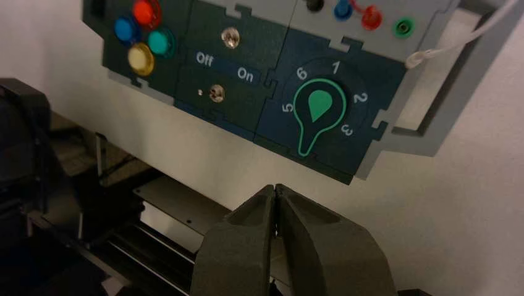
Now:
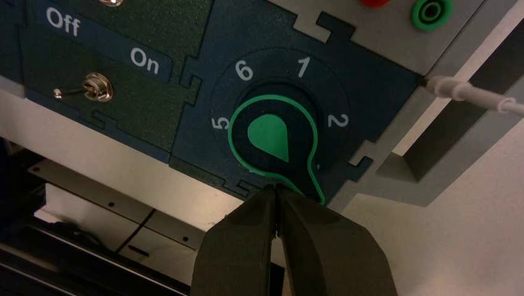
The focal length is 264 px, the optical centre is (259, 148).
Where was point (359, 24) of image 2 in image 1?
[365, 40]
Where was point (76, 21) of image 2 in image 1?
[211, 58]
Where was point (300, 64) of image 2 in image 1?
[334, 66]
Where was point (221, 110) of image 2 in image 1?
[288, 99]
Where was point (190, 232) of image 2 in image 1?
hidden
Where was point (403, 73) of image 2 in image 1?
[396, 63]
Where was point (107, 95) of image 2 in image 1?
[221, 98]
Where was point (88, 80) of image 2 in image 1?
[213, 88]
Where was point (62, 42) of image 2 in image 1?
[201, 70]
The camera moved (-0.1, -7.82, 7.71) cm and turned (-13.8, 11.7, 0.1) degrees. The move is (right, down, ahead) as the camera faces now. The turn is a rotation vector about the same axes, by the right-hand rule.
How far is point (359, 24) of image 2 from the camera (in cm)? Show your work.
In image 1: (365, 40)
Lens distortion: small
With the camera's turn undone = (365, 40) rotated by (13.8, -11.7, -0.1) degrees = (316, -34)
Parallax in y = -34 - 24 = -58 px
Pixels from centre = -34 - 148 = -182 px
Depth = (focal length * move down - pixels from centre * move ahead) / parallax = (264 * (-7.82) - (-182) * 7.71) / (-58) = (-2064.48 - (-1403.22)) / (-58) = -661.26 / (-58) = 11.4 cm
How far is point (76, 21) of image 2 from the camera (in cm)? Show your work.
In image 1: (211, 58)
Lens distortion: small
With the camera's turn undone = (211, 58) rotated by (13.8, -11.7, -0.1) degrees = (141, -30)
Parallax in x = 141 - 76 = 65 px
Pixels from centre = 141 - 259 = -118 px
Depth = (focal length * move right - pixels from centre * move ahead) / parallax = (264 * (-0.1) - (-118) * 7.71) / 65 = (-26.4 - (-909.78)) / 65 = 883.38 / 65 = 13.6 cm
